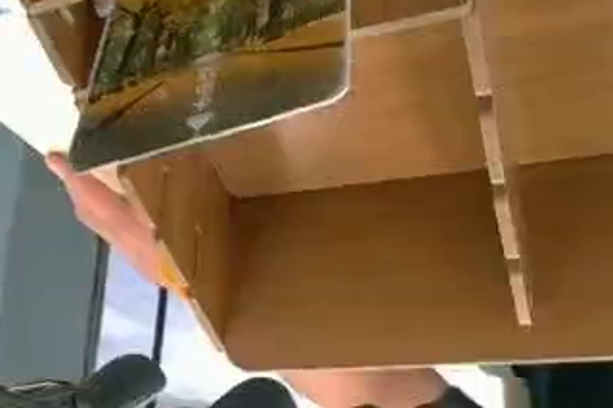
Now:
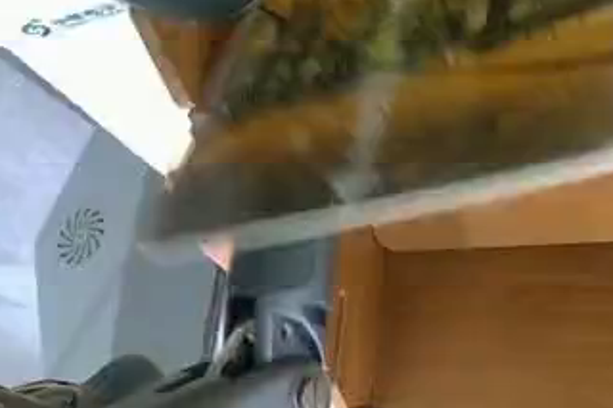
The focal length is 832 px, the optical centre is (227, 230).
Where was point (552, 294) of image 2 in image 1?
[354, 222]
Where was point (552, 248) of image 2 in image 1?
[354, 188]
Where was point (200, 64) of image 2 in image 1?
[80, 52]
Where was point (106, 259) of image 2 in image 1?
out of view
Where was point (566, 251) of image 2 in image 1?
[363, 190]
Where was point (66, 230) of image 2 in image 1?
out of view
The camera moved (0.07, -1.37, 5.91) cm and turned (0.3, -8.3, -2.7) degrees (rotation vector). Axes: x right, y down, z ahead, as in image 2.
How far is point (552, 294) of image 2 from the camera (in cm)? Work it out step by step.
In image 1: (354, 222)
Lens distortion: small
With the camera's turn undone = (354, 222) rotated by (-0.3, 8.3, 2.7) degrees = (481, 235)
Disparity in x = 481 - 552 = -71 px
Pixels from centre = 481 - 227 = 254 px
Depth = (focal length × move right - pixels from centre × move ahead) / disparity = (832 × 0.07 - 254 × 5.91) / (-71) = (58.24 - 1501.14) / (-71) = -1442.9 / (-71) = 20.3 cm
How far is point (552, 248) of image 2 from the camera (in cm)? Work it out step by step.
In image 1: (354, 188)
Lens distortion: small
With the camera's turn undone = (354, 188) rotated by (-0.3, 8.3, 2.7) degrees = (483, 200)
Disparity in x = 483 - 552 = -69 px
Pixels from centre = 483 - 227 = 256 px
Depth = (focal length × move right - pixels from centre × move ahead) / disparity = (832 × 0.07 - 256 × 5.91) / (-69) = (58.24 - 1512.96) / (-69) = -1454.72 / (-69) = 21.1 cm
